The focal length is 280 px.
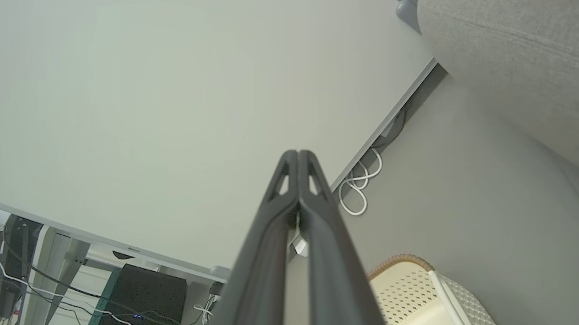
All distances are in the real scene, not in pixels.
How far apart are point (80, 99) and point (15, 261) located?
2.068ft

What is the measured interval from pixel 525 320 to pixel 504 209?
0.17 m

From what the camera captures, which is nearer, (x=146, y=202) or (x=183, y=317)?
(x=146, y=202)

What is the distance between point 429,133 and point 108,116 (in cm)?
77.5

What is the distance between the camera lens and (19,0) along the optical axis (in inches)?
20.09

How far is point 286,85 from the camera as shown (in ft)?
2.17

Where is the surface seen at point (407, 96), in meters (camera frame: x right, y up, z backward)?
(0.309, 0.173, -0.714)

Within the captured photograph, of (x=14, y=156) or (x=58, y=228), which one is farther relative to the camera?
(x=58, y=228)

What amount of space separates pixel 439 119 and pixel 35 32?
908 millimetres

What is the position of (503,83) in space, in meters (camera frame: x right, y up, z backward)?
(0.203, 0.075, -0.250)

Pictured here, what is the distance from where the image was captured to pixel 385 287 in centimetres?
49.3

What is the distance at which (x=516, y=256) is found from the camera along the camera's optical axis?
43.3cm

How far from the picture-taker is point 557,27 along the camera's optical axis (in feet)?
0.56

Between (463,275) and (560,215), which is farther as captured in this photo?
(463,275)

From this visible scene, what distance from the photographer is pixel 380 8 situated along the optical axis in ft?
1.94

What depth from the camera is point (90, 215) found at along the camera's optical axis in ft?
2.63

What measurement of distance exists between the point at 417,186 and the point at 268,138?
388 mm

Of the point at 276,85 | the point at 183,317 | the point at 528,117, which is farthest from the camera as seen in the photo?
the point at 183,317

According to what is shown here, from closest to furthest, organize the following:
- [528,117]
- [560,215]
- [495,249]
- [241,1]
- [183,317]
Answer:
[528,117]
[560,215]
[495,249]
[241,1]
[183,317]

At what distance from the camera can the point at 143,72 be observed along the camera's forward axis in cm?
61.1

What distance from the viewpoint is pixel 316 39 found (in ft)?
2.01

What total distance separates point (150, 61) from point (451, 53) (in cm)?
57.6

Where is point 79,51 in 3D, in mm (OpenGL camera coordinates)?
(-437, 230, -573)
